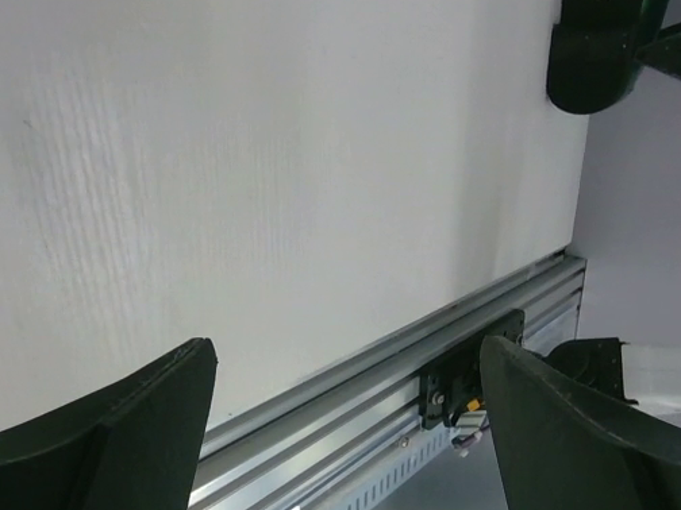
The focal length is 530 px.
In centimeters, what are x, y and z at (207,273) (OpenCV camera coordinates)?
(-7.4, 1.0, 29.5)

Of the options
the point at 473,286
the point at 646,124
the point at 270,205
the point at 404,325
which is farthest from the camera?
the point at 646,124

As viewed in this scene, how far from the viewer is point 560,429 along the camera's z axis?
3.56 inches

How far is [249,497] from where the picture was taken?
13.99 inches

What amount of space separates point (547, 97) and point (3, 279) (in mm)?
530

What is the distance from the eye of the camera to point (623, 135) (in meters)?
0.699

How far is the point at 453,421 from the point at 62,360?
0.398 meters

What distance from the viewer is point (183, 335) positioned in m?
0.291

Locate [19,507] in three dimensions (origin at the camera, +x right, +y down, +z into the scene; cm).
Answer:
(-3.8, 3.0, 6.1)

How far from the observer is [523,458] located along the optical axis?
109 mm

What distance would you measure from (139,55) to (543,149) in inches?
18.27

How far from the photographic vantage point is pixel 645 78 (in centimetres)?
66.9

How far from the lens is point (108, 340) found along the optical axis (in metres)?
0.260

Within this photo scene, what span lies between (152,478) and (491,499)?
70.8 cm

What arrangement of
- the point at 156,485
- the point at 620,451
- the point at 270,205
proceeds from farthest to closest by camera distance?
the point at 270,205 > the point at 156,485 > the point at 620,451

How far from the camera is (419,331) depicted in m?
0.478

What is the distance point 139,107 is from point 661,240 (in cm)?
68.6

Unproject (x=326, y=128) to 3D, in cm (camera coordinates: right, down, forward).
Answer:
(-0.9, -8.0, 33.9)

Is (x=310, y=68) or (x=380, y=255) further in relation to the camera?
(x=380, y=255)

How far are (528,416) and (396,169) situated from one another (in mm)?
309

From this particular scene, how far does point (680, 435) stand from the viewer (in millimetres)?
77

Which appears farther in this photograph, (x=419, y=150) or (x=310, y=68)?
(x=419, y=150)
